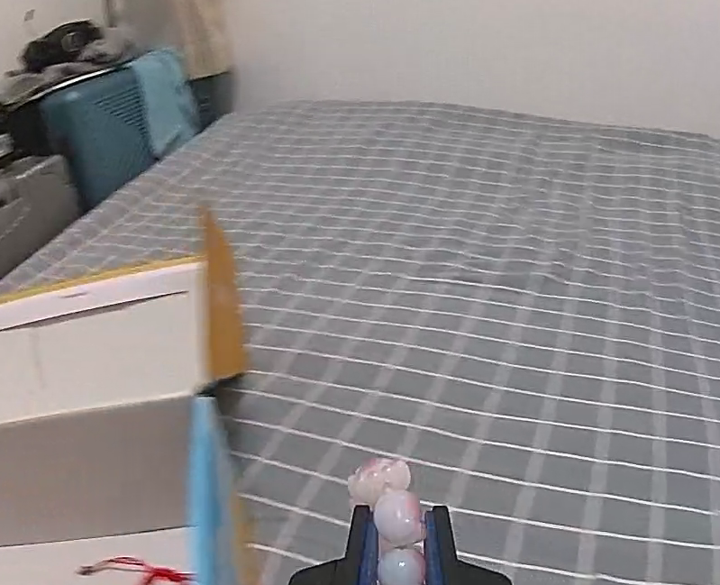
Tell me which of the surface at <465, 74> and the surface at <558, 472> is more distant from the lens.
Options: the surface at <558, 472> | the surface at <465, 74>
the surface at <465, 74>
Which one is less deep in the scene, the surface at <533, 27> or the surface at <181, 244>?
Options: the surface at <181, 244> | the surface at <533, 27>
the surface at <181, 244>
So which is further, the surface at <669, 433> or the surface at <517, 143>?
Options: the surface at <669, 433> | the surface at <517, 143>
the surface at <517, 143>
What's the distance from my viewpoint to the surface at <58, 88>?
Options: 0.981 metres | 1.756 metres
0.981 metres
how far between the surface at <517, 143> and the surface at <181, 244>
Options: 2.737 metres | 1.323 metres | 0.639 metres | 5.663 metres
0.639 metres
